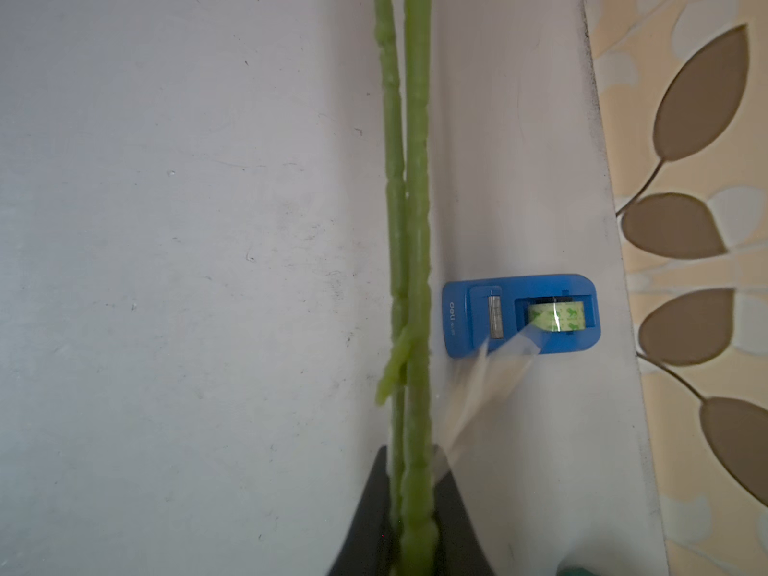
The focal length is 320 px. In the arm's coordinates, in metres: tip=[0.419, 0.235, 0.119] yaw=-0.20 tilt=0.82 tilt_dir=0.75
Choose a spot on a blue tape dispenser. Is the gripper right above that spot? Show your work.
Blue tape dispenser: pixel (521, 314)
Where the gripper would land: (310, 405)
Offset right in the picture ≈ 0.134 m
Offset up in the picture ≈ 0.053 m
Picture right, in the arm's axes = (cos(yaw), sin(yaw)) = (cos(-0.20), sin(-0.20)) = (0.980, -0.199)
Picture up, in the arm's axes = (-sin(yaw), cos(yaw)) = (0.199, 0.980)
Move = offset right × picture right + offset up × picture up = 0.134 × (0.980, -0.199) + 0.053 × (0.199, 0.980) = (0.142, 0.025) m
New position = tip + move = (0.419, 0.235) + (0.142, 0.025) = (0.561, 0.260) m
Length of the move = √(0.142² + 0.025²) = 0.144 m
Lined up (within 0.02 m)? 0.144 ≥ 0.02, so no
